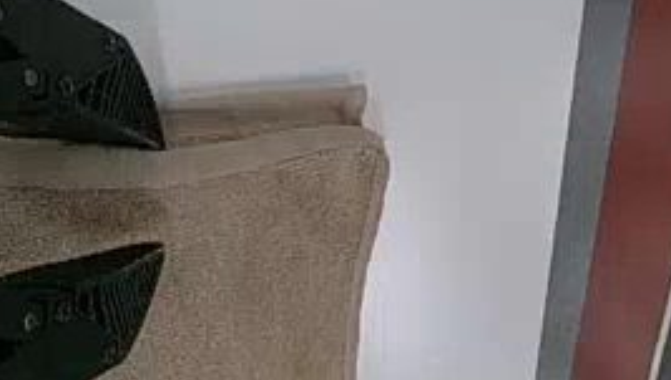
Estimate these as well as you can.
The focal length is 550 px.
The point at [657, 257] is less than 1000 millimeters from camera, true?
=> no
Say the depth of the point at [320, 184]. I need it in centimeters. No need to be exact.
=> 24 centimeters
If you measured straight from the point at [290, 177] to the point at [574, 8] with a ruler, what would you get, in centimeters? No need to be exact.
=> 21 centimeters
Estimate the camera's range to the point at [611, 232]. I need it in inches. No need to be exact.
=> 85 inches
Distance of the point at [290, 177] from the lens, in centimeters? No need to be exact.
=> 24 centimeters
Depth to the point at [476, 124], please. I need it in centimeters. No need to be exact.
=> 31 centimeters
